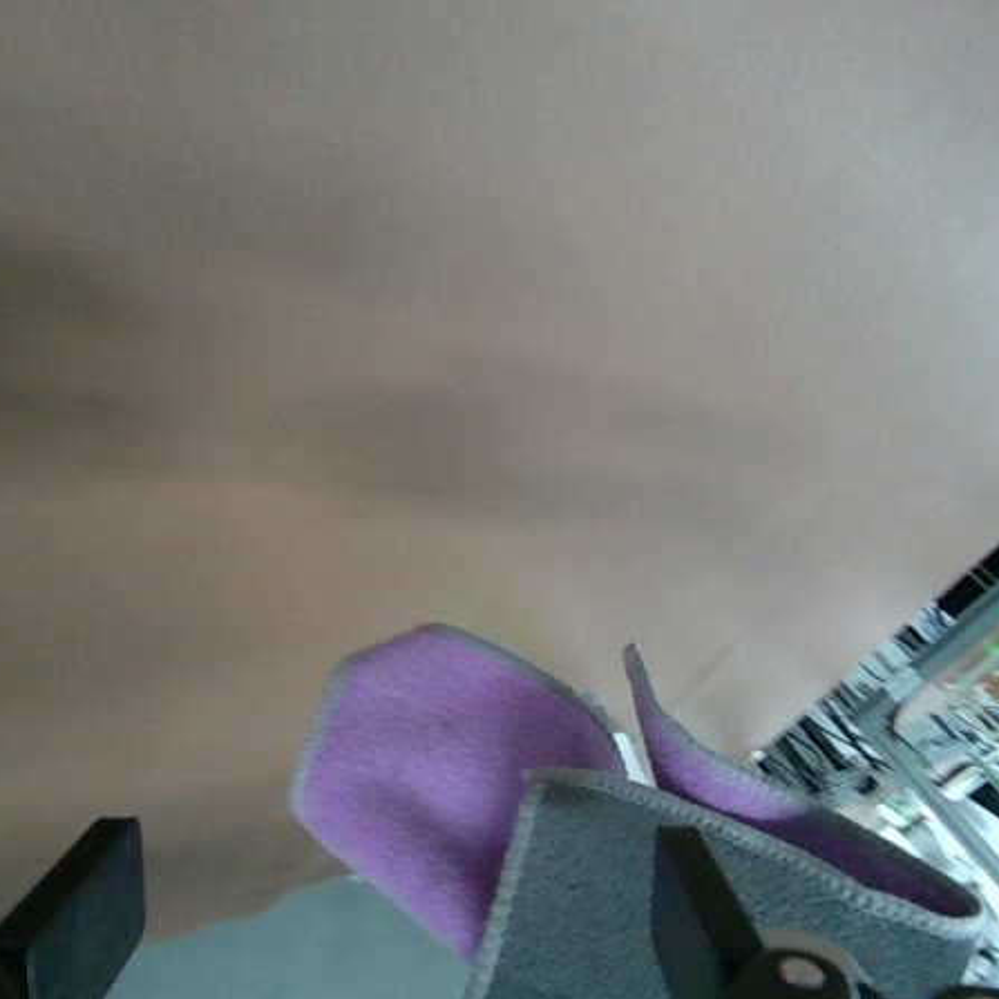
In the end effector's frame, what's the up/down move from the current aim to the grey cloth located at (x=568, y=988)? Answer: Down by 6.4cm
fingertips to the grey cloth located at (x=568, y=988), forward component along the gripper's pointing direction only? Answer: Roughly 6.4cm
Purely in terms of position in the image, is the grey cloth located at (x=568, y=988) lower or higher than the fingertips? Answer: Lower
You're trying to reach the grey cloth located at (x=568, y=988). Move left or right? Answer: Right
